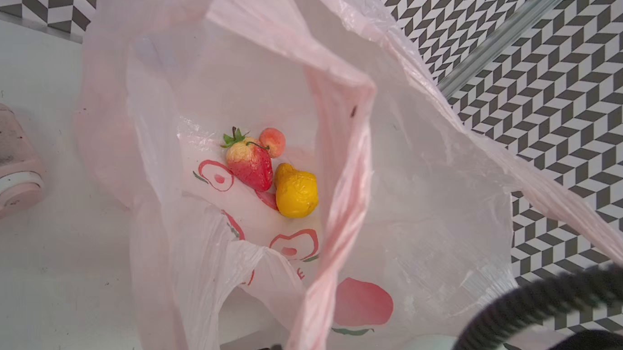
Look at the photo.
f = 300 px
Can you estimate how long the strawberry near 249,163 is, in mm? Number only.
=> 81
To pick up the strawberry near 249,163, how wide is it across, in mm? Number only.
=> 56
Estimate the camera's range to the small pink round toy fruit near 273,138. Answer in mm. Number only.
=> 430
